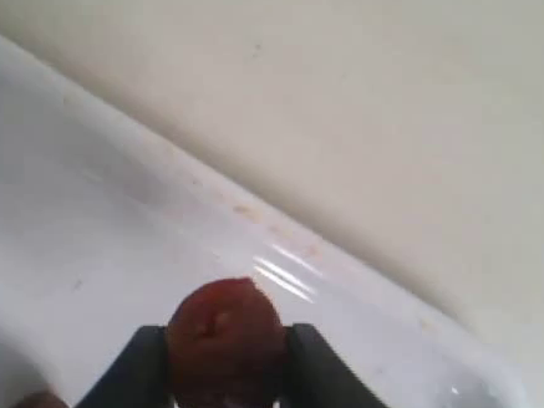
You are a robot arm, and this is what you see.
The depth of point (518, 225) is 6.0 in.
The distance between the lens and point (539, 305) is 6.2 in.
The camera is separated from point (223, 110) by 5.5 in.
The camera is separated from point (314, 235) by 5.6 in.
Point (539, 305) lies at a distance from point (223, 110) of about 3.5 in.
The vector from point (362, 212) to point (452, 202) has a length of 0.8 in.
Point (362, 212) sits 5.8 in from the camera.
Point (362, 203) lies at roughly 5.8 in from the camera.
